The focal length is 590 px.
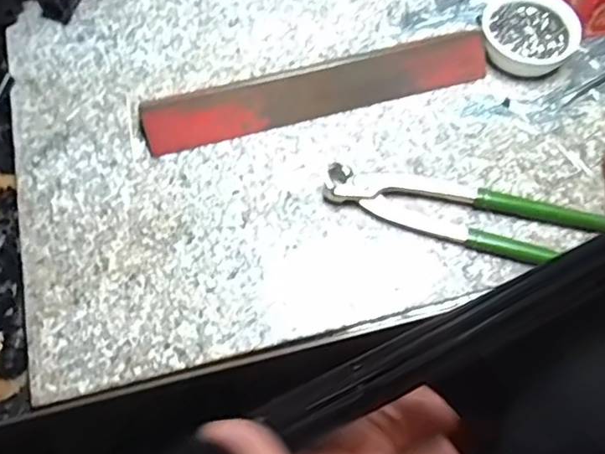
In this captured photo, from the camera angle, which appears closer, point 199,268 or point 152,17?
point 199,268

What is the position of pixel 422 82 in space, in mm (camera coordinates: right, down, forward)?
(94, -112, 455)

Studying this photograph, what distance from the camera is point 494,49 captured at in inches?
17.65

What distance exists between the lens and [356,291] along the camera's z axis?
384 millimetres

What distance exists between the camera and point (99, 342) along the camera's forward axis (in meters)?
0.37

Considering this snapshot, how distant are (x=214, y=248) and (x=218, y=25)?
19.9 cm

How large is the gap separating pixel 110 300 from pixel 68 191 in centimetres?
8.9

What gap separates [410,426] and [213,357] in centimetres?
12.6

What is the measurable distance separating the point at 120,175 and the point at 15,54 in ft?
0.48

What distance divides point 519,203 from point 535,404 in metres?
0.18

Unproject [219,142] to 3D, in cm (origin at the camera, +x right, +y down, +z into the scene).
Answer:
(-6.0, -6.2, 43.5)

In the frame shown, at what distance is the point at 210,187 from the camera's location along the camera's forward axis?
41.8 cm

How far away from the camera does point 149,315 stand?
378 millimetres

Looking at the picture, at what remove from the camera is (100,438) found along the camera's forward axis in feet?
2.85

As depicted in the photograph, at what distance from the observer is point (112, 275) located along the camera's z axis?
390 mm

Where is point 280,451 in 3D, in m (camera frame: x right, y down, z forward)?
(-0.010, 0.105, 0.273)

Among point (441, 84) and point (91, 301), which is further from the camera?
point (441, 84)

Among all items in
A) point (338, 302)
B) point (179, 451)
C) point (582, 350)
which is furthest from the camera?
point (179, 451)

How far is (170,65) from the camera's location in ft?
1.53

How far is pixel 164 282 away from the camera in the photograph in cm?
38.7

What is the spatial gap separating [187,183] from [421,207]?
0.17 meters

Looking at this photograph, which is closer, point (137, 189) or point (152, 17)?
point (137, 189)

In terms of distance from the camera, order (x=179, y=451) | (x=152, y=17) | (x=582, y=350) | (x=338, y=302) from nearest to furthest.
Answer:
1. (x=338, y=302)
2. (x=582, y=350)
3. (x=152, y=17)
4. (x=179, y=451)
